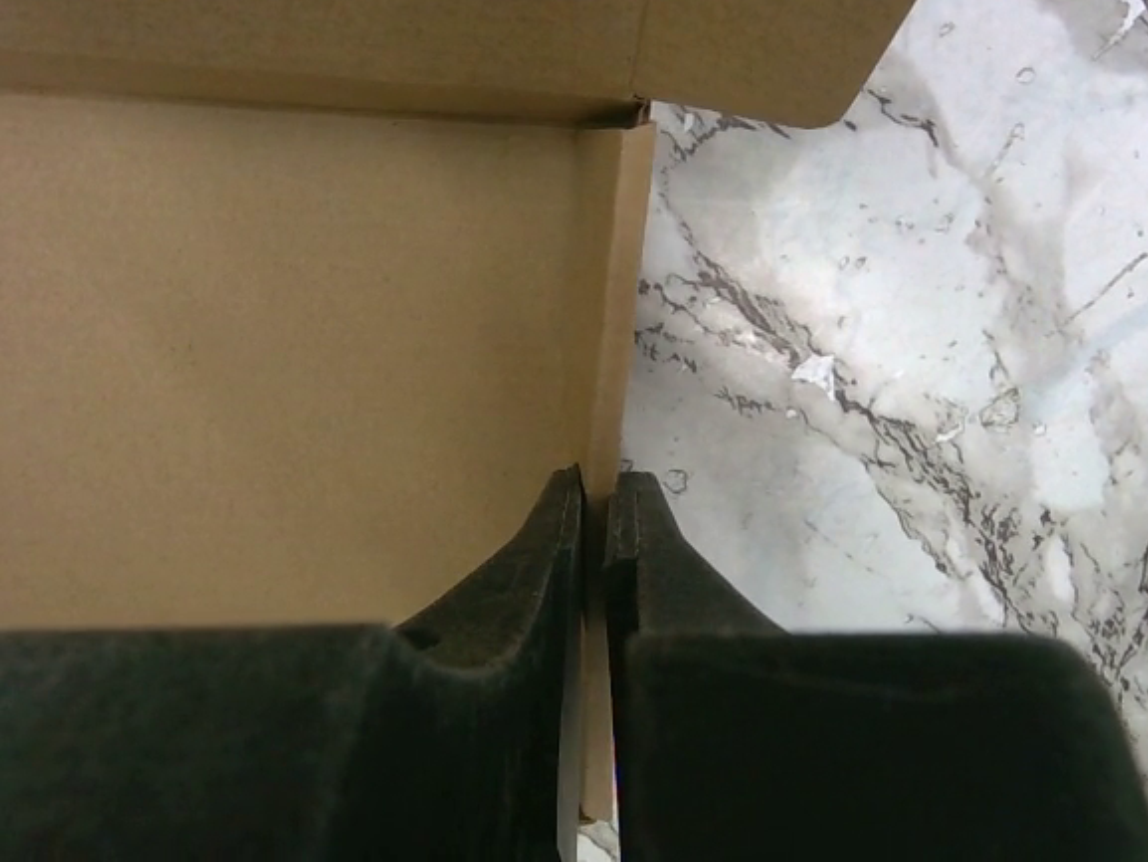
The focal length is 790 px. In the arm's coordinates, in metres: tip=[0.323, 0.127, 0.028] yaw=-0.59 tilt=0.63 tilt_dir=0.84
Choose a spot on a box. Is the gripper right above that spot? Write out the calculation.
Box: at (315, 323)
Going straight down, the gripper lands at: (600, 461)
Error right in the picture ≈ -0.052 m
Error up in the picture ≈ 0.031 m
Picture right, in the arm's axes = (cos(yaw), sin(yaw)) = (cos(-0.59), sin(-0.59)) = (0.831, -0.556)
Picture up, in the arm's axes = (-sin(yaw), cos(yaw)) = (0.556, 0.831)
Move = error right × picture right + error up × picture up = -0.052 × (0.831, -0.556) + 0.031 × (0.556, 0.831) = (-0.026, 0.055) m
Target = tip + move = (0.323, 0.127) + (-0.026, 0.055) = (0.297, 0.182) m
Distance to move = √((-0.026)² + 0.055²) = 0.061 m
Lined up (within 0.02 m)? 0.061 ≥ 0.02, so no
